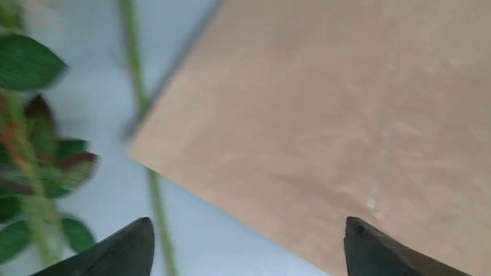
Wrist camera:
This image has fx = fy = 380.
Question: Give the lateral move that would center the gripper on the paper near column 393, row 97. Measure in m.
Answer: Right 0.096 m

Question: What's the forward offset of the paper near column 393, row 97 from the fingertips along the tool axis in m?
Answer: 0.121 m

